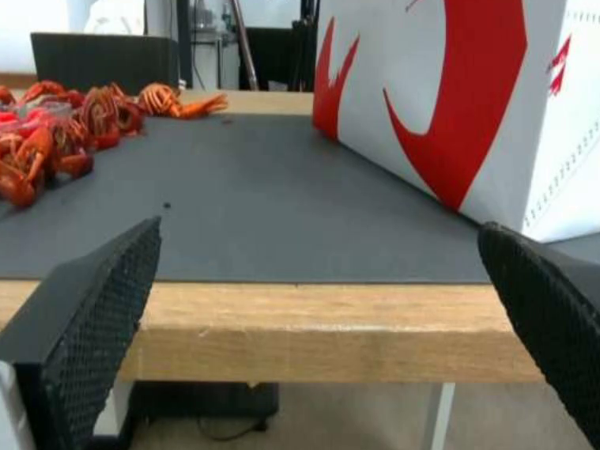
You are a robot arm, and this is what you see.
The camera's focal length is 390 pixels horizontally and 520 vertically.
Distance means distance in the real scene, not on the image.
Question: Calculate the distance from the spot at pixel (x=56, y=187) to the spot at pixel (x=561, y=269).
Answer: 31.7 cm.

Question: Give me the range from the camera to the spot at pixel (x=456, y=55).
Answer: 25.1 cm.

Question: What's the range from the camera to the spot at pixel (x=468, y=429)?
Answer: 112.9 cm.

